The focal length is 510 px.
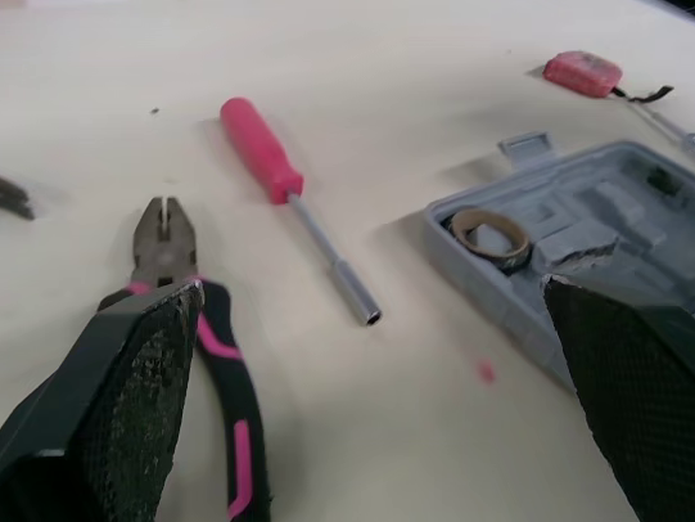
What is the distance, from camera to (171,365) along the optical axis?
85 mm

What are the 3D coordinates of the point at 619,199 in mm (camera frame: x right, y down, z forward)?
(154, -35, 291)

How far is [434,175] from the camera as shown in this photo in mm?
312

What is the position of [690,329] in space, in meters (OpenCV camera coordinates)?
(0.046, 0.009, 0.070)

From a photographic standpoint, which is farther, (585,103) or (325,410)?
(585,103)

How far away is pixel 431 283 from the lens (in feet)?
0.804

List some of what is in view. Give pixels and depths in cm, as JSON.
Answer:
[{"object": "tape measure", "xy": [581, 71], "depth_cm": 44.2}]

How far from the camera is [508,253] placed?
23.8 cm

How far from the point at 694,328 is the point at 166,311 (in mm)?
78

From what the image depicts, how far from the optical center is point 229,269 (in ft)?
0.758

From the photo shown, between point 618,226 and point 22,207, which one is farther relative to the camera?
point 618,226

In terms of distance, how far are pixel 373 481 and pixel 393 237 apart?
5.01 inches

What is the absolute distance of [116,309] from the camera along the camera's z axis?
0.077 m

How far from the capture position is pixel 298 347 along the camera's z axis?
0.678 ft

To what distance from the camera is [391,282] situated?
0.791ft

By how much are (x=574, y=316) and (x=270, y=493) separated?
115 millimetres

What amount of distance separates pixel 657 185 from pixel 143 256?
31.2cm

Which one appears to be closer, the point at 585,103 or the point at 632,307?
the point at 632,307
